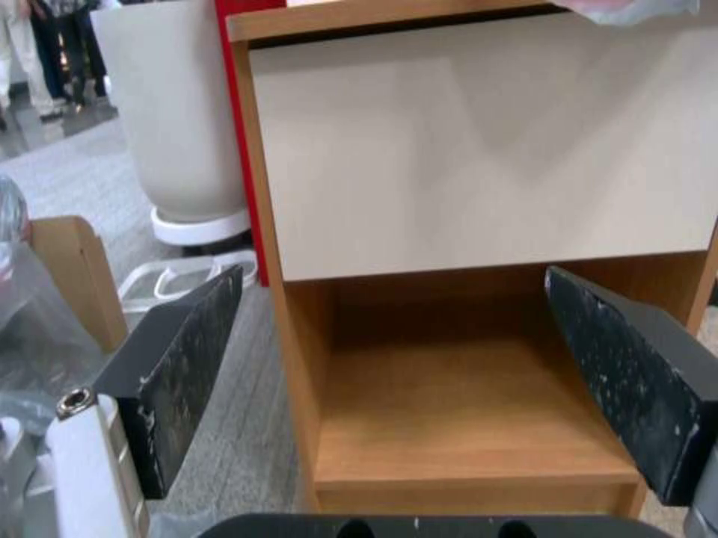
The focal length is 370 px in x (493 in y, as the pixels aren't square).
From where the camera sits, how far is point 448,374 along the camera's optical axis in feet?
1.772

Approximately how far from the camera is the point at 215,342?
0.106 metres

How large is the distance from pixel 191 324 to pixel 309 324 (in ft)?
1.156

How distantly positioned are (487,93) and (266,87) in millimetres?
160

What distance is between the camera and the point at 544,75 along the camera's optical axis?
25.6cm

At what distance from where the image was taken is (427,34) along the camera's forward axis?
24.9 centimetres

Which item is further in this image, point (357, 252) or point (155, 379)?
point (357, 252)

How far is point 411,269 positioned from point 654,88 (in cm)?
19.8

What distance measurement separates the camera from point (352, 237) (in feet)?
1.015

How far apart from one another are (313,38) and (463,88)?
0.359 ft

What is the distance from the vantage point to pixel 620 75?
25.4 cm

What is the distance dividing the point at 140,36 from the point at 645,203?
36.18 inches

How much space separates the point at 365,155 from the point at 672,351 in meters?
0.228

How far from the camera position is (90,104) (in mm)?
3647

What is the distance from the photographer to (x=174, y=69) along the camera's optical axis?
0.810 meters

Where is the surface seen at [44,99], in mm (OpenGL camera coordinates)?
(-2997, 1203, -3458)

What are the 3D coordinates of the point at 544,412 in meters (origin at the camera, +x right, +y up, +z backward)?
(0.241, -0.142, -0.477)

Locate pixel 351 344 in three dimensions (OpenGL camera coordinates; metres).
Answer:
(-0.015, -0.094, -0.608)

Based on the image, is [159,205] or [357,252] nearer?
[357,252]

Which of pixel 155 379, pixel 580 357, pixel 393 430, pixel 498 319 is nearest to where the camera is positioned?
pixel 155 379

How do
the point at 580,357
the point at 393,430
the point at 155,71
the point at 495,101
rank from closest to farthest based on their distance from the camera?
the point at 580,357
the point at 495,101
the point at 393,430
the point at 155,71

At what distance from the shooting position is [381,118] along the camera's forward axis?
0.273 metres
